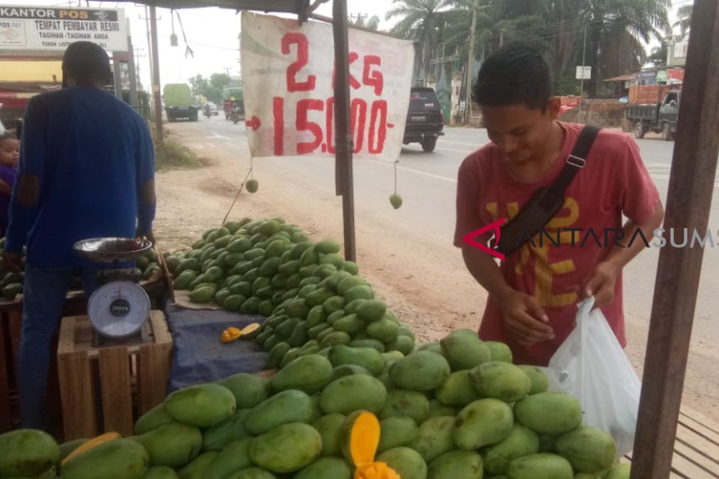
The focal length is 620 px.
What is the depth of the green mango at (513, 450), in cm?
132.4
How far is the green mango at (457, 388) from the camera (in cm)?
144.4
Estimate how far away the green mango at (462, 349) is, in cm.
152.1
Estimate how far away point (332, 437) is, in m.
1.314
